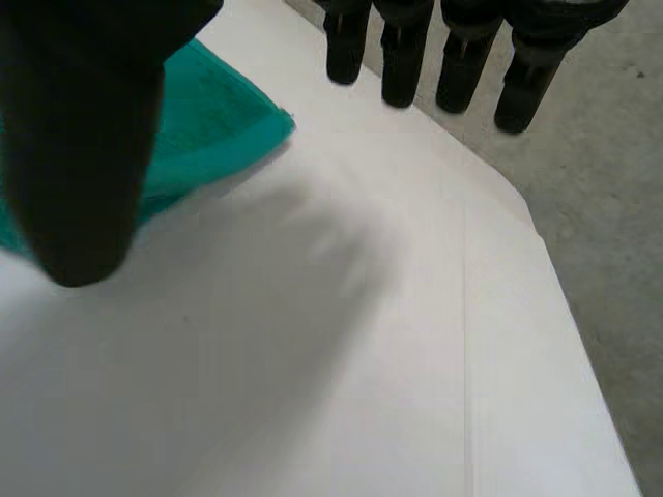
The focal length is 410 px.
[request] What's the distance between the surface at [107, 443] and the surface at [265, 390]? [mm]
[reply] 67 millimeters
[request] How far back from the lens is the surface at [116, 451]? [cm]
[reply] 13.6 centimeters
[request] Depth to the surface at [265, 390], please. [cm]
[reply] 18.4 centimeters
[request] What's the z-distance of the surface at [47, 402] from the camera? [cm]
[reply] 13.2 centimeters
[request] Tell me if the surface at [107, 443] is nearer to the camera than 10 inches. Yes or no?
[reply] Yes
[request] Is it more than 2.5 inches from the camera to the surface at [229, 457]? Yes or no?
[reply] Yes
